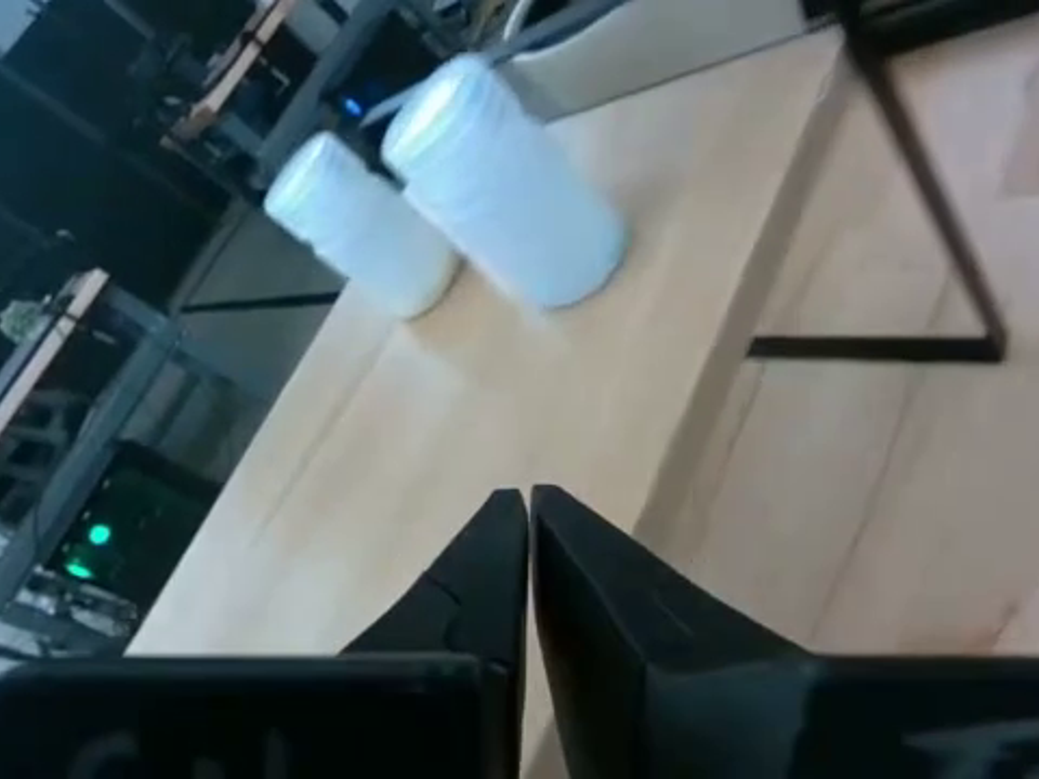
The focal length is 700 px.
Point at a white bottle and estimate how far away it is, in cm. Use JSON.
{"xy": [529, 223], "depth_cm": 17.0}
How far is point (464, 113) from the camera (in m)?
0.156
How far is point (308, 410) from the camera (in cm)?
26.2
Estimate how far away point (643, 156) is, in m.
0.196
